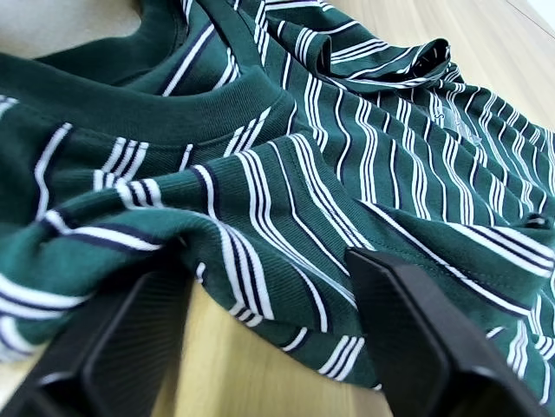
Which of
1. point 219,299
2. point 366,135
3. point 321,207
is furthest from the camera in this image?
point 366,135

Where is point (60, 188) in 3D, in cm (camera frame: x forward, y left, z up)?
(8.5, 7.0, 1.1)

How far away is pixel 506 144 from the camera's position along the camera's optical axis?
25.3cm

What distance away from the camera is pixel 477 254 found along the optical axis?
0.102m

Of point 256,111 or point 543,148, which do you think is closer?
point 256,111

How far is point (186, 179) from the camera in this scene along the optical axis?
0.285 ft

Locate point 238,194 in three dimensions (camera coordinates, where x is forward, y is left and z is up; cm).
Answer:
(9.8, 1.4, 1.1)

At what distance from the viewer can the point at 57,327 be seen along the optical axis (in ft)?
0.218

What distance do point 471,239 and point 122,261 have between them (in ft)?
0.397

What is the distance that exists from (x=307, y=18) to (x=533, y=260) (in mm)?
203

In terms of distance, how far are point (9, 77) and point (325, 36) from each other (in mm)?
166

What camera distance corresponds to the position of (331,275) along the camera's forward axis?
4.05 inches

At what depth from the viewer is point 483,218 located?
165mm

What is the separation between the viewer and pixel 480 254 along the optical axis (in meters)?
0.102

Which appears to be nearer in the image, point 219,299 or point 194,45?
point 219,299

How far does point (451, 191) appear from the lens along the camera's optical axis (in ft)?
0.551

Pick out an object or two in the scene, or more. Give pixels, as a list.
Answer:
- folded fabric (259,234)

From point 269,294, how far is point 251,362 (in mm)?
28
